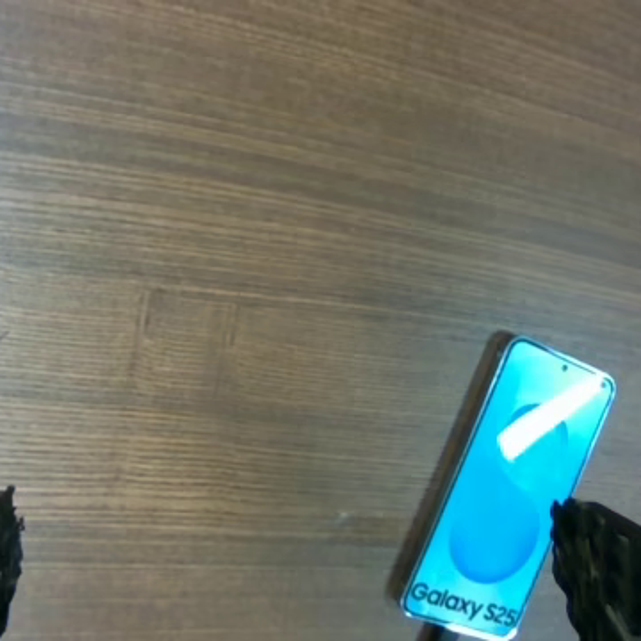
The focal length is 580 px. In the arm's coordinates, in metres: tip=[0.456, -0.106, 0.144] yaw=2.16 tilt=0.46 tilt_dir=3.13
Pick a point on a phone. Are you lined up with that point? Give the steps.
Phone: at (536, 412)
Where the gripper would land: (195, 373)
Error right in the picture ≈ 0.166 m
Error up in the picture ≈ -0.025 m
Picture right, in the arm's axes = (cos(yaw), sin(yaw)) = (cos(2.16), sin(2.16)) = (-0.556, 0.831)
Picture up, in the arm's axes = (-sin(yaw), cos(yaw)) = (-0.831, -0.556)
Move = error right * picture right + error up * picture up = 0.166 * (-0.556, 0.831) + (-0.025) * (-0.831, -0.556) = (-0.072, 0.152) m
New position = tip + move = (0.456, -0.106) + (-0.072, 0.152) = (0.384, 0.046) m
Length of the move = sqrt((-0.072)^2 + 0.152^2) = 0.168 m
Lined up (within 0.02 m)? 0.168 >= 0.02, so no
